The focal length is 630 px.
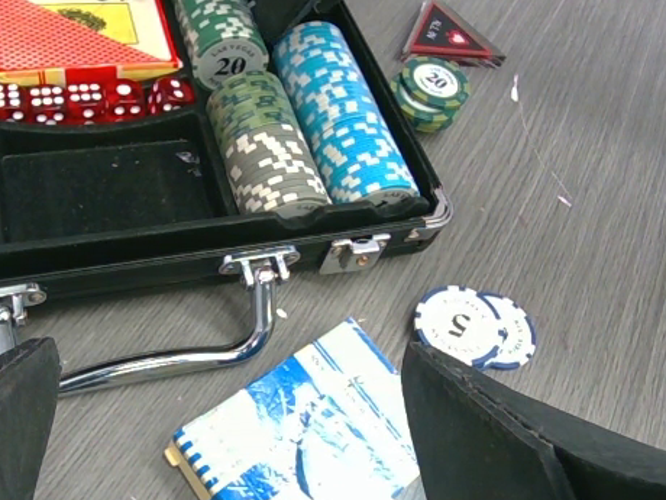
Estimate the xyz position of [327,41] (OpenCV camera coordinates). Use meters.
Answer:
(-0.004, -0.104, 0.321)

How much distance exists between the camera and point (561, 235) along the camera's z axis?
1.182 feet

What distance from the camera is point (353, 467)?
0.748 ft

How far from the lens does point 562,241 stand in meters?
0.359

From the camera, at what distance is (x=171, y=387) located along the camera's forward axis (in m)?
0.248

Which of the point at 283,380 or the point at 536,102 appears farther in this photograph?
the point at 536,102

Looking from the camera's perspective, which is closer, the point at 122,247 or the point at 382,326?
the point at 122,247

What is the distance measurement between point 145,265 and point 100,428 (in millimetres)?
66

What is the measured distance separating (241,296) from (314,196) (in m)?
0.057

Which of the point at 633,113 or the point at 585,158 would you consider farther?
the point at 633,113

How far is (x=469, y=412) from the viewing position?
0.366 ft

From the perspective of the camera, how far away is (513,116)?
1.334ft

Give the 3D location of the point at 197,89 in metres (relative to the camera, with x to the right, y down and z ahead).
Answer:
(-0.068, -0.081, 0.312)

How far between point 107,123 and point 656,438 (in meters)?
0.294

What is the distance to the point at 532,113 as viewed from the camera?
414 millimetres

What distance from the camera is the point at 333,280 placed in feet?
0.988

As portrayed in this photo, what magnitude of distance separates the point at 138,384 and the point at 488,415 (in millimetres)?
177
